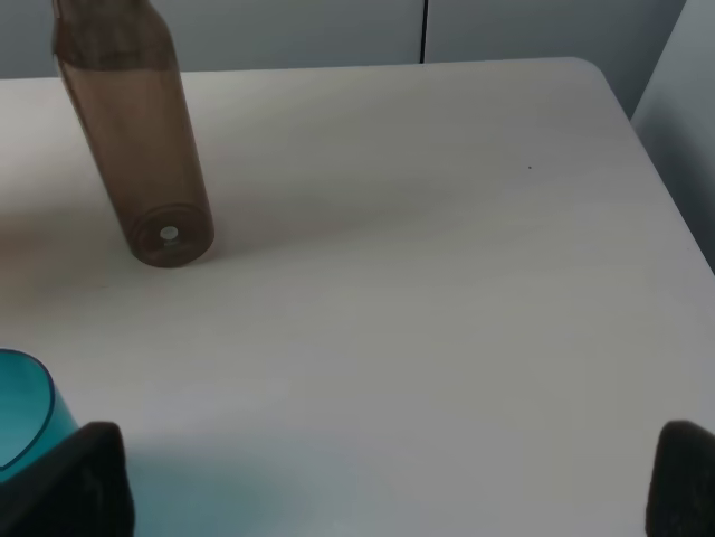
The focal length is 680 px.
To get my fingers lined up with the bottle at x=115, y=55, which way and how far do I move sideways? A rough figure will do. Tell me briefly. Close to 119 mm left.
The bottle at x=115, y=55: does the gripper go up or down in its camera picture to point straight at it? Tell me briefly. Up, in its own frame.
What forward advance puts the fingertips level with the bottle at x=115, y=55? A rough figure will do. Tell me briefly. Roughly 269 mm.
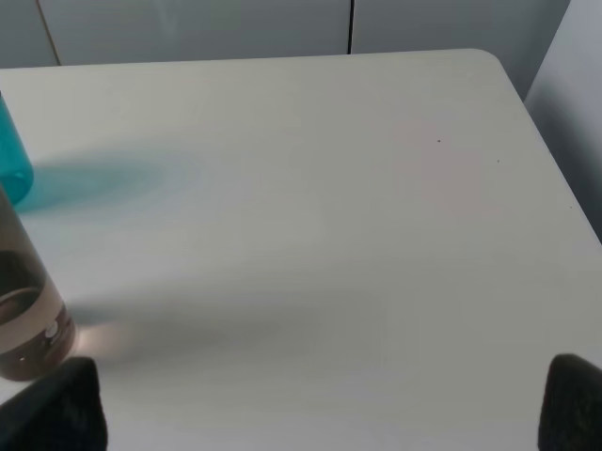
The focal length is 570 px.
To get my fingers lined up with the bottle at x=36, y=323, which way and how far do I move sideways? A rough figure will do. Tell me briefly. Close to 162 mm left.
What forward advance puts the fingertips level with the bottle at x=36, y=323? A rough figure will do. Tell me briefly. Roughly 215 mm.
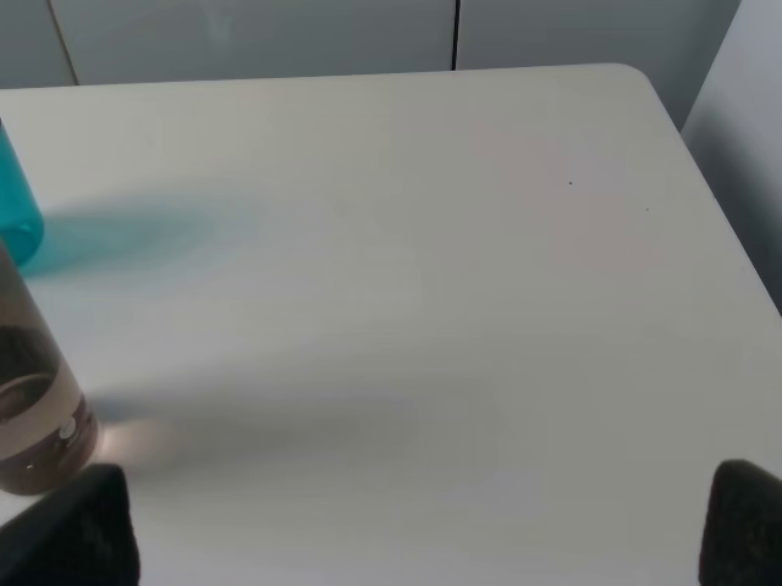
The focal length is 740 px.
To get my fingers lined up with the bottle at x=47, y=421, which way and how far do I move sideways? A rough figure will do. Tell me briefly. Close to 161 mm left.
What forward advance puts the fingertips level with the bottle at x=47, y=421? A rough figure will do. Tell me briefly. Roughly 212 mm.
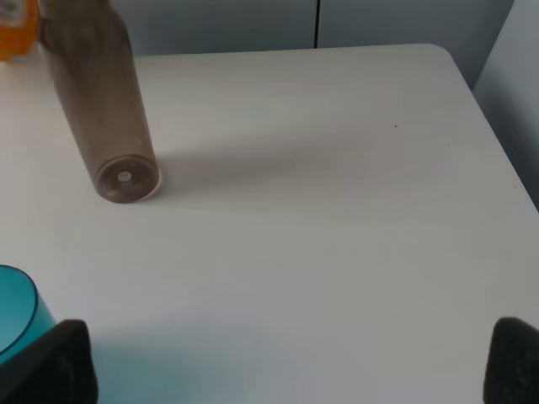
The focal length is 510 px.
To get my fingers lined up with the bottle at x=82, y=34, which way and how far do I move sideways? A rough figure will do. Tell me briefly. Close to 120 mm left.
What forward advance puts the fingertips level with the bottle at x=82, y=34? A rough figure will do. Tell me briefly. Roughly 267 mm.
